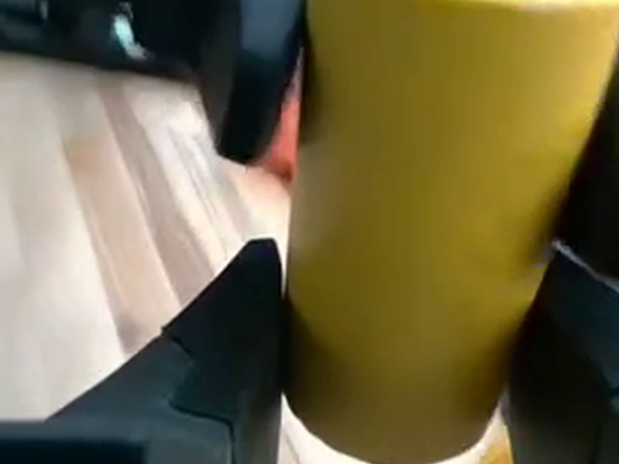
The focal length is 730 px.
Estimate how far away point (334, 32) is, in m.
0.074
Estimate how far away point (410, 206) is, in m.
0.075
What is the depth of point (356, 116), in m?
0.075
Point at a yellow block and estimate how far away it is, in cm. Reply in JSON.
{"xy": [469, 1], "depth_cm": 6.5}
